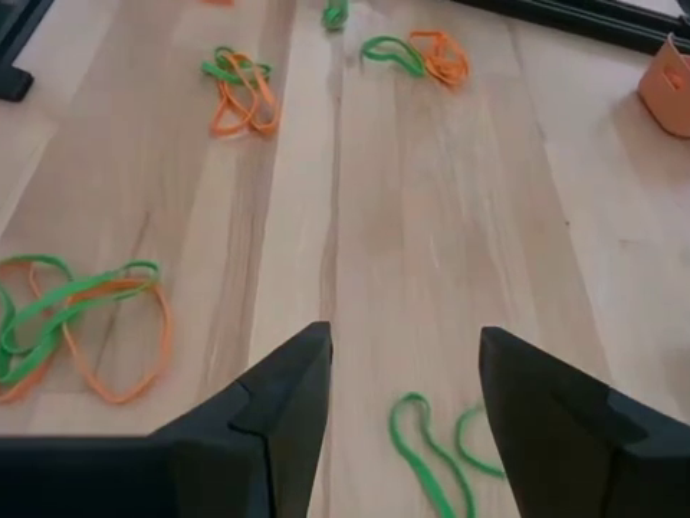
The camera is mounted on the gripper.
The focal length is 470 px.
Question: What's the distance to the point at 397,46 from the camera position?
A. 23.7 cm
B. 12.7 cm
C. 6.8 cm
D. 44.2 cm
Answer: D. 44.2 cm

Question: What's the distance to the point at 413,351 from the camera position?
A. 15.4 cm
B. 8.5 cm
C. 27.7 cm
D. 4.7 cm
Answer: C. 27.7 cm

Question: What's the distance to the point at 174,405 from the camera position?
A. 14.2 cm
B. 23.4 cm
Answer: B. 23.4 cm

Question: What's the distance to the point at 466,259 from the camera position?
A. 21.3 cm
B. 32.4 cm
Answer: B. 32.4 cm

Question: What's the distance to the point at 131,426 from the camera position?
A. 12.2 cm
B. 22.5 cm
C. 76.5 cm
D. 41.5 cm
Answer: B. 22.5 cm

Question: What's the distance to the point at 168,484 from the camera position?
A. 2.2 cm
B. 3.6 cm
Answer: B. 3.6 cm

